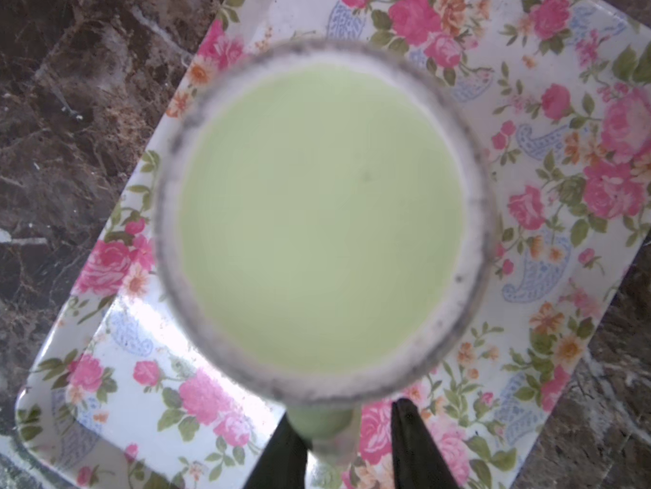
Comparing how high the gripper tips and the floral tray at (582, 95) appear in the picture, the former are lower.
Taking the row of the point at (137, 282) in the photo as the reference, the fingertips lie below it.
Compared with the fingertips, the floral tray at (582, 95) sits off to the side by 11.2 centimetres right.
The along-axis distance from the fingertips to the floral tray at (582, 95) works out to 10.7 centimetres.
